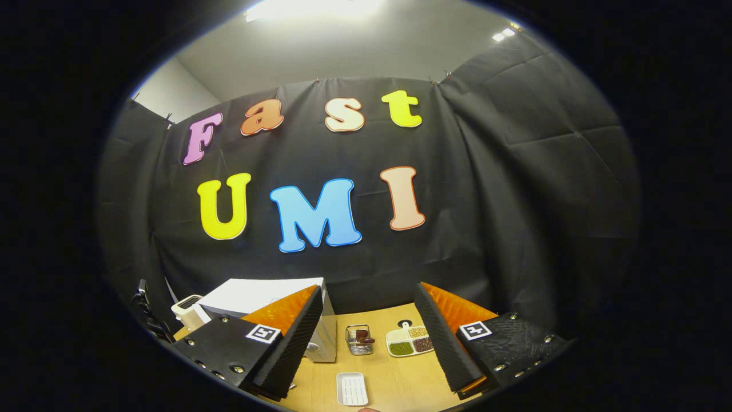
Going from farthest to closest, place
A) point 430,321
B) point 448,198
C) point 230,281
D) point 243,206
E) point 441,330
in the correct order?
point 448,198 > point 243,206 > point 230,281 > point 430,321 > point 441,330

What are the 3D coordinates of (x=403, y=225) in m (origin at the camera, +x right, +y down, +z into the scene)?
(0.152, 0.076, 0.741)

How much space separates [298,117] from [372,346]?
105.0cm

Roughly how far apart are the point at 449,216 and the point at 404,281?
0.384 metres

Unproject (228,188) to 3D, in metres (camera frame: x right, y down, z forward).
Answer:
(-0.599, -0.103, 0.623)

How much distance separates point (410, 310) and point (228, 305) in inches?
26.11

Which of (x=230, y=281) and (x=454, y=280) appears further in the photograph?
(x=454, y=280)

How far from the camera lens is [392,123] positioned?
0.775 meters

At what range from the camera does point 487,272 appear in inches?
26.55

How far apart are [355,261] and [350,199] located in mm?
284

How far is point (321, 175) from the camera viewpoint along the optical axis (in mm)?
707

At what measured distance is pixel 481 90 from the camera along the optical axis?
557mm

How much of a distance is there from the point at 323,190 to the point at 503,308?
101.3 cm

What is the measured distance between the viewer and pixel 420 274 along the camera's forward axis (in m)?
0.736

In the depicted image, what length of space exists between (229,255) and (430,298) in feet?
2.730

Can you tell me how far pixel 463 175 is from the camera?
0.754 meters

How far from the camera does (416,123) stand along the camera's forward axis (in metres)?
0.791

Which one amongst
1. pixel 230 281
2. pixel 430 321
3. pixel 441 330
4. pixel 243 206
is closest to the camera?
pixel 441 330

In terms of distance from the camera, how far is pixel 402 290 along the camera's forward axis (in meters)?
0.718

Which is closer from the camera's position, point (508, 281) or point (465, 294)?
point (508, 281)

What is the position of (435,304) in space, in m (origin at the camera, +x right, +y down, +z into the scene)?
(0.049, 0.076, 0.107)

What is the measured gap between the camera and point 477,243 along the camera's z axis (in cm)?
72.5

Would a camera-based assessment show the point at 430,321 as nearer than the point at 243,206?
Yes
